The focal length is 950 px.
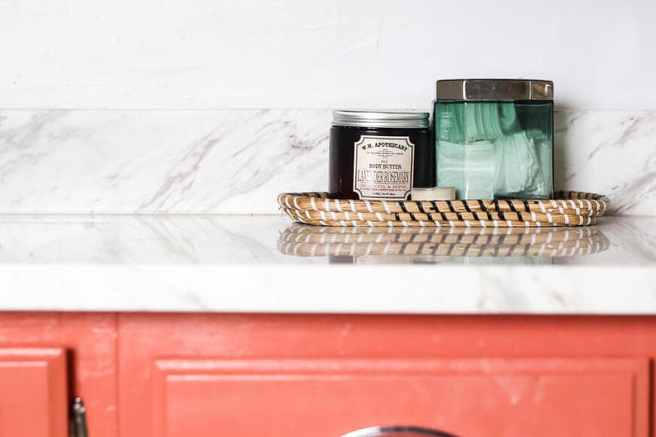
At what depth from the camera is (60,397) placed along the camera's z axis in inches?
26.1

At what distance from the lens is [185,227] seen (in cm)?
96

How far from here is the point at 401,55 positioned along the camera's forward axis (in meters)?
1.09

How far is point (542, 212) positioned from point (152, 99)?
483 mm

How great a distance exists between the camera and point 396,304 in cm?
63

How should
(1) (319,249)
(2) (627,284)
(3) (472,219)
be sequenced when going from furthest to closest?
(3) (472,219)
(1) (319,249)
(2) (627,284)

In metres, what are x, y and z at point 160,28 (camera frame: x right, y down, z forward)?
(-0.19, -0.22, 1.11)

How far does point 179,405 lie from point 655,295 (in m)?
0.33

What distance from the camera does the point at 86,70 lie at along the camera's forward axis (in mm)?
1123

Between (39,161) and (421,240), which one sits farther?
(39,161)

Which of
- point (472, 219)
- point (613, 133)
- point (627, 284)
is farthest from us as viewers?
point (613, 133)

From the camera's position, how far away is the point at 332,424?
0.65 meters

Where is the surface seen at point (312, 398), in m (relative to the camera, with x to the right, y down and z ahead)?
(-0.01, 0.12, 0.65)

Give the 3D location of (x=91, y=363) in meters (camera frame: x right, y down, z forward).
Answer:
(-0.16, 0.10, 0.67)

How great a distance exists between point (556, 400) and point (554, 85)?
1.75 feet

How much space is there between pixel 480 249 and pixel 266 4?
0.49m

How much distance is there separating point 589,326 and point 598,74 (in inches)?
20.3

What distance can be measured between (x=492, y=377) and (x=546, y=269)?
82 millimetres

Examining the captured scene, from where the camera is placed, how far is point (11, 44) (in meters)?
1.13

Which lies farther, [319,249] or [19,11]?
[19,11]

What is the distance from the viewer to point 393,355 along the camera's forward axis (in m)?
0.65

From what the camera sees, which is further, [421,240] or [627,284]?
[421,240]

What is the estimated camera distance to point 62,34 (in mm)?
1124
